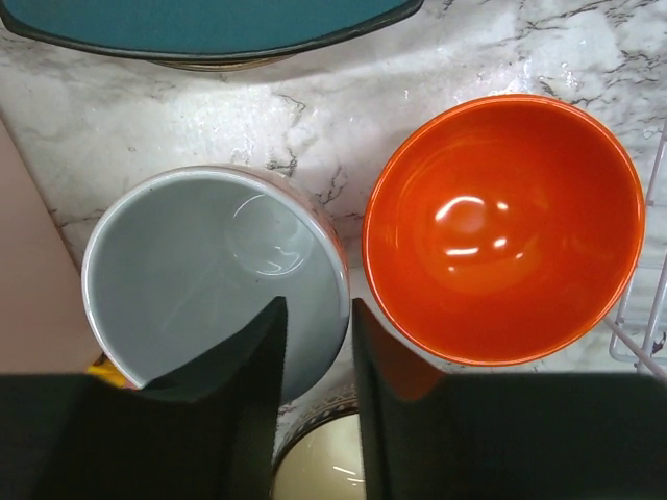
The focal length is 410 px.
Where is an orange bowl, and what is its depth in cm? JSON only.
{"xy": [503, 223], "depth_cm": 19.2}
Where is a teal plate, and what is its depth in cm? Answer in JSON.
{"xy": [158, 30], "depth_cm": 16.3}
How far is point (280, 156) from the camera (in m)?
0.212
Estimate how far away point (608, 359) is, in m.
0.238
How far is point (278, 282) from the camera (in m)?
0.202
